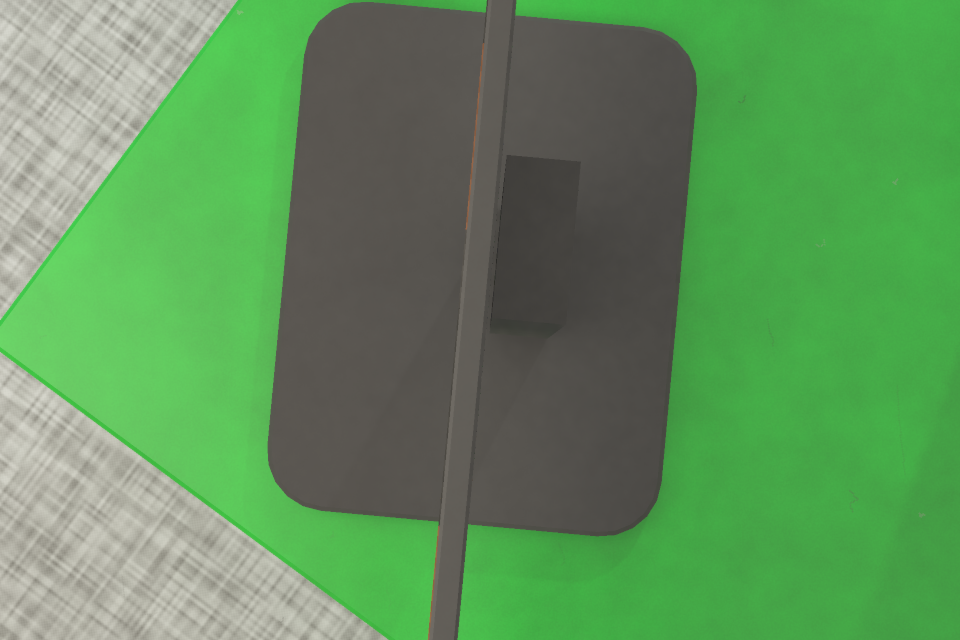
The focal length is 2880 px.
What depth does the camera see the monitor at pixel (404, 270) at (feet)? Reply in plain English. Roughly 4.1 feet from the viewpoint.
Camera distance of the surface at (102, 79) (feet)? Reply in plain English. About 6.1 feet.
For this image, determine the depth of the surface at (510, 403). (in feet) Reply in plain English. Depth: 4.1 feet.
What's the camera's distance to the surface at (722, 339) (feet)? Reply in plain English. That's 4.1 feet.
